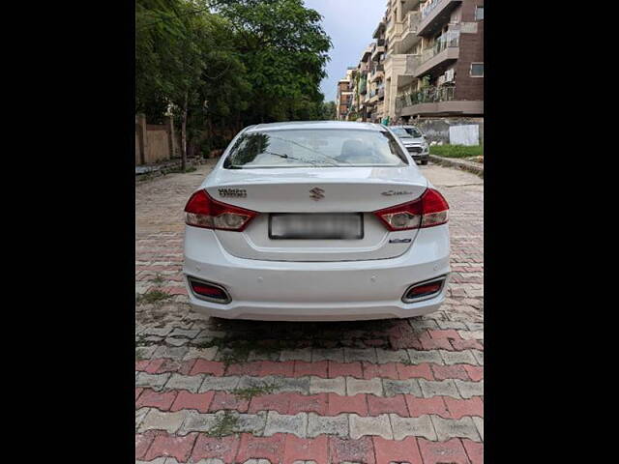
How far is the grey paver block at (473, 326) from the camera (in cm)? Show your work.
Endpoints: (464, 326), (483, 326)
Real span ≈ 14.2 cm
Span in pixels = 483 - 464 = 19 px
Focal length ≈ 470 px
Distance = focal length · real span / span in pixels = 470 · 14.2 / 19 = 351.3 cm
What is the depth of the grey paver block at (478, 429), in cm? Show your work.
Endpoints: (479, 416), (482, 440)
Real span ≈ 12.0 cm
Span in pixels = √((482 - 479)² + (440 - 416)²) = 24 px
Distance = focal length · real span / span in pixels = 470 · 12.0 / 24 = 235.0 cm
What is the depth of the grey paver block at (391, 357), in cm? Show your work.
Endpoints: (376, 356), (409, 356)
Real span ≈ 21.9 cm
Span in pixels = 409 - 376 = 33 px
Distance = focal length · real span / span in pixels = 470 · 21.9 / 33 = 311.9 cm
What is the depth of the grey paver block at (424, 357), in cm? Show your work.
Endpoints: (407, 356), (442, 357)
Real span ≈ 23.3 cm
Span in pixels = √((442 - 407)² + (357 - 356)²) = 35 px
Distance = focal length · real span / span in pixels = 470 · 23.3 / 35 = 312.9 cm
